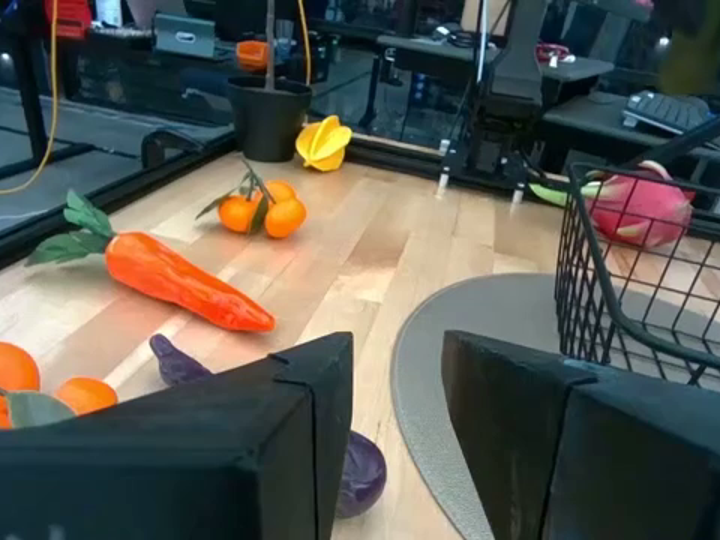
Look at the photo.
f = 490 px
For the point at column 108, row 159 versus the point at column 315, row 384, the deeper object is the point at column 108, row 159.
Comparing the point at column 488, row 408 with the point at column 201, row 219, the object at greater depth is the point at column 201, row 219.
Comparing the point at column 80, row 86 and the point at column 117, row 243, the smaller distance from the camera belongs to the point at column 117, row 243.
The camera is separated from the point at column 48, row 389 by 28.5 cm.
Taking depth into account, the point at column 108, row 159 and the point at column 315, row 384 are 333.5 cm apart.
